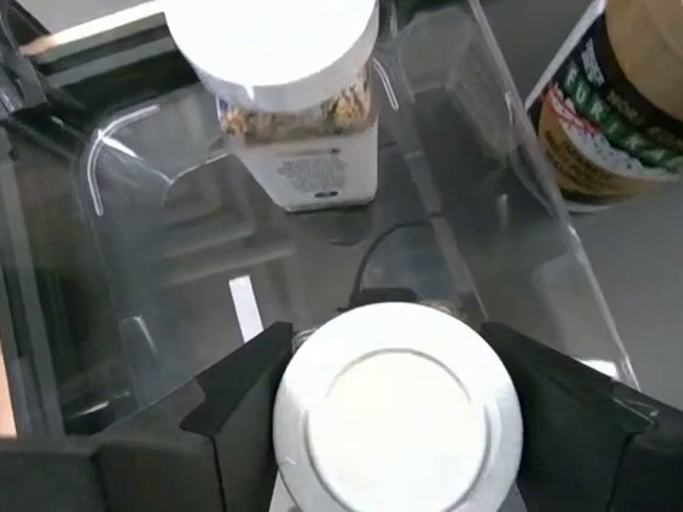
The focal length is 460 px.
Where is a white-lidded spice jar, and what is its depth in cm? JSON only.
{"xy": [396, 407], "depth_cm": 8.2}
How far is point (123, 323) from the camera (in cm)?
19.7
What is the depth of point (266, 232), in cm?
19.8
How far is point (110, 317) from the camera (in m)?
0.20
